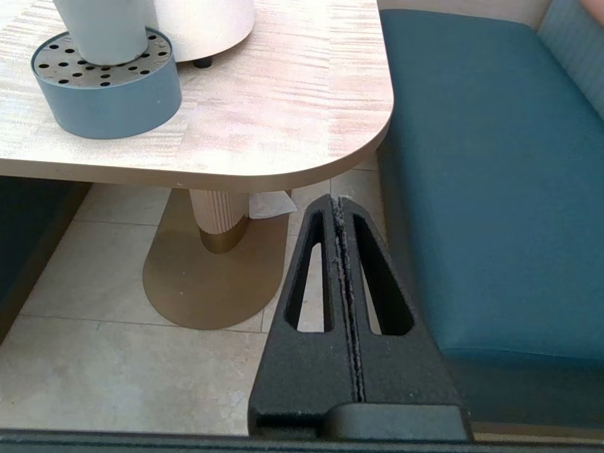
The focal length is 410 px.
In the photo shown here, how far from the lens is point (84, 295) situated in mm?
1061

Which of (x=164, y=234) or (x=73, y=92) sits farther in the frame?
(x=164, y=234)

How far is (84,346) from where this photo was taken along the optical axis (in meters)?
0.969

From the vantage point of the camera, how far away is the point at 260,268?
1.154 meters

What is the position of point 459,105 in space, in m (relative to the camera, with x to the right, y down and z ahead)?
(0.372, -0.289, 0.964)

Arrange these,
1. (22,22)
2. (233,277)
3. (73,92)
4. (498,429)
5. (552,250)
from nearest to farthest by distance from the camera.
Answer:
(73,92) → (22,22) → (552,250) → (498,429) → (233,277)

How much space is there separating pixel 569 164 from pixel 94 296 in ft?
3.832

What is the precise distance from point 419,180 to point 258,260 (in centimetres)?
55.0

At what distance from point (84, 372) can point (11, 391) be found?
6.22 inches

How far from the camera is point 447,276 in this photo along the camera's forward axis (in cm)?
64.1

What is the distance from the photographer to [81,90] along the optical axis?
1.049 feet

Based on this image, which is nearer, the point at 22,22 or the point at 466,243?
the point at 22,22

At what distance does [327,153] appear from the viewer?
14.38 inches

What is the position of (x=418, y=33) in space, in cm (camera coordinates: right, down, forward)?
(34.8, -58.2, 121.4)

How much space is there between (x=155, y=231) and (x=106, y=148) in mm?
913

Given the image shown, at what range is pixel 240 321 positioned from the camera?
1.048m

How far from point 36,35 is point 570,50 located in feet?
4.292

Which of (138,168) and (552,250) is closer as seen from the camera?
(138,168)

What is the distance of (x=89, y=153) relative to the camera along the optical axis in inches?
13.52

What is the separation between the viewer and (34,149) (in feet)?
1.125

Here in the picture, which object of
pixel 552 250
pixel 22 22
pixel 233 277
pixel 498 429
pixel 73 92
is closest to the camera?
pixel 73 92

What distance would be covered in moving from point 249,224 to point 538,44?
1.013 meters

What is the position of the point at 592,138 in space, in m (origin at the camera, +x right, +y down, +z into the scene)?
(0.642, -0.194, 0.895)
